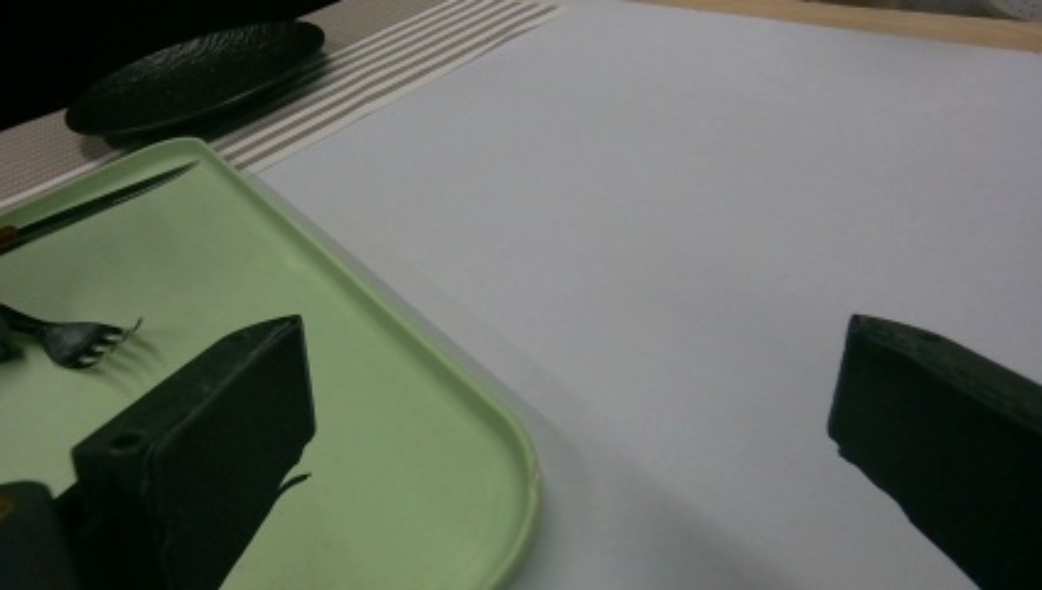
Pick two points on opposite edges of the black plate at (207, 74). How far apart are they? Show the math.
Real span ≈ 20.1 cm
Edge pixels: (66, 124), (323, 38)
Span in pixels = sqrt((323 - 66)^2 + (124 - 38)^2) = 271 px
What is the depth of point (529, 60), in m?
0.39
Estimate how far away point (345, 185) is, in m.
0.30
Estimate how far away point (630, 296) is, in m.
0.21
